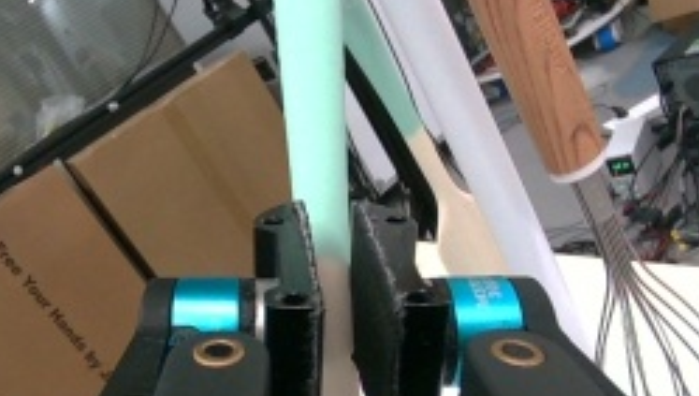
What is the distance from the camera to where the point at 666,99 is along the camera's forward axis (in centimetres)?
172.7

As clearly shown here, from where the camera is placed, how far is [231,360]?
66 millimetres

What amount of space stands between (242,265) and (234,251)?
64 mm

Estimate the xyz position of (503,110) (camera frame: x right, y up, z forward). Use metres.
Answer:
(0.674, 0.384, 2.866)

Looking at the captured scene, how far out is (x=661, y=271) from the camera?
611 millimetres

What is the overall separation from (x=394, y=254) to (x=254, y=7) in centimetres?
146.4

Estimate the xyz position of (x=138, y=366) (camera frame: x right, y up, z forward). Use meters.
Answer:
(-0.027, -0.021, 0.074)

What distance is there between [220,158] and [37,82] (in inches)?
47.82

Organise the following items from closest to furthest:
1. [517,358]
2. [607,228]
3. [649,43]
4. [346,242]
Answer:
[517,358] → [346,242] → [607,228] → [649,43]

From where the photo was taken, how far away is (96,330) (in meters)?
1.968

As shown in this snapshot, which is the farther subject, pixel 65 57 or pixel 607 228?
pixel 65 57

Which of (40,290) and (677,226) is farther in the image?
(40,290)

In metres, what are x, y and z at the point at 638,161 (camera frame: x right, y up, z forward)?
(0.780, 0.096, 1.792)

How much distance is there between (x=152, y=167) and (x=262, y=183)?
1.373 feet

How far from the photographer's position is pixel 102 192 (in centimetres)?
194.9

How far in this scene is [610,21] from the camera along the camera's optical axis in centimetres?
282.7

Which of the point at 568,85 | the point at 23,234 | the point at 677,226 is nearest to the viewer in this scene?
the point at 568,85

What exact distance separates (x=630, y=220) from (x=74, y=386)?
1.773 m

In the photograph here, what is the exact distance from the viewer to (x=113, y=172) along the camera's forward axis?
6.456ft

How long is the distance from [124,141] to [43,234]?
406mm

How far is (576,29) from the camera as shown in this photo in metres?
2.849

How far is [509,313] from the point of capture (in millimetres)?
84
